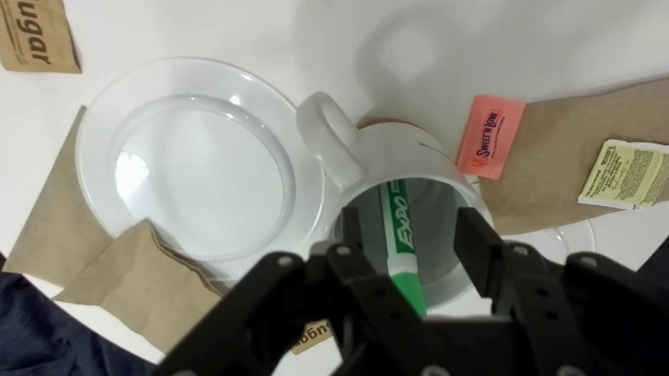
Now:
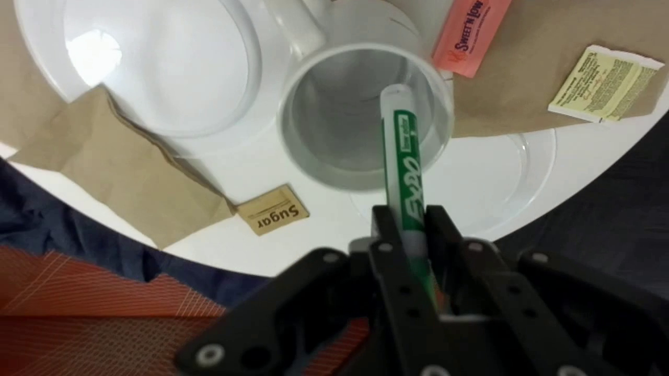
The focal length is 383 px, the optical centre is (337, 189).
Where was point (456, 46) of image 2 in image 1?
[477, 153]
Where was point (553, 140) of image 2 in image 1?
[590, 230]
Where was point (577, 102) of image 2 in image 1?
[606, 192]
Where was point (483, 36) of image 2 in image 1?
[502, 142]
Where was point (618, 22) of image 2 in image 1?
[629, 118]
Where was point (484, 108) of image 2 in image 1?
[514, 206]
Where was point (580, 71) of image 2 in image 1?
[603, 163]
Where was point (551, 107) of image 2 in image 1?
[580, 199]
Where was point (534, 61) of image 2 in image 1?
[555, 159]
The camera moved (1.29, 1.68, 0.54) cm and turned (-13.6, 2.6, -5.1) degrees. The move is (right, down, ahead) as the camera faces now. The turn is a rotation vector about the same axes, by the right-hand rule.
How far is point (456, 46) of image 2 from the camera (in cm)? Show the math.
Same point in image 1: (477, 153)
Lens distortion: small
Corrected for the turn = (477, 153) rotated by (13.6, -2.6, 5.1) degrees = (471, 71)
Parallax in y = 71 − 46 = 25 px
Pixels from centre = 71 − 189 = -118 px
Depth = (focal length × move down − pixels from centre × move ahead) / parallax = (383 × 1.68 − (-118) × 0.54) / 25 = (643.44 − (-63.72)) / 25 = 707.16 / 25 = 28.3 cm
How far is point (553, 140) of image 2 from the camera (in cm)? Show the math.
Same point in image 1: (590, 230)
Lens distortion: small
Corrected for the turn = (590, 230) rotated by (13.6, -2.6, 5.1) degrees = (564, 160)
Parallax in y = 160 − 140 = 20 px
Pixels from centre = 160 − 189 = -29 px
Depth = (focal length × move down − pixels from centre × move ahead) / parallax = (383 × 1.68 − (-29) × 0.54) / 20 = (643.44 − (-15.66)) / 20 = 659.1 / 20 = 33.0 cm
